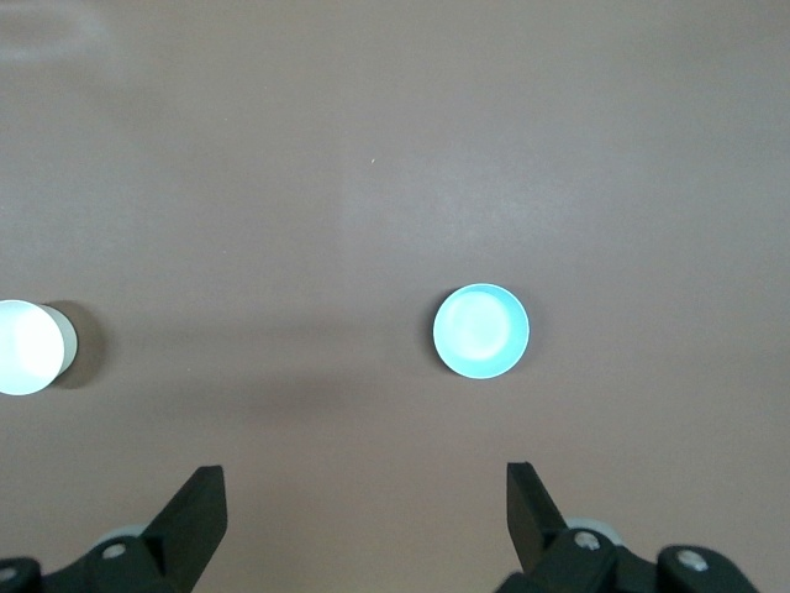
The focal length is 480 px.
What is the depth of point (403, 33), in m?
0.603
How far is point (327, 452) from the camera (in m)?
0.659
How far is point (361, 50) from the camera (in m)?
0.605
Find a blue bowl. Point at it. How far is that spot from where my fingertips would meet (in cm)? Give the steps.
Where the fingertips would meet: pixel (366, 472), depth: about 16.4 cm
Blue bowl: pixel (480, 330), depth: about 63.6 cm
Forward = object depth - fingertip depth = 63.6 - 16.4 = 47.2 cm
Right of the fingertips: about 12.1 cm
Down from the fingertips: about -1.7 cm
Straight-line distance = sqrt(forward^2 + right^2 + down^2) = sqrt(47.2^2 + 12.1^2 + (-1.7)^2) = 48.8 cm
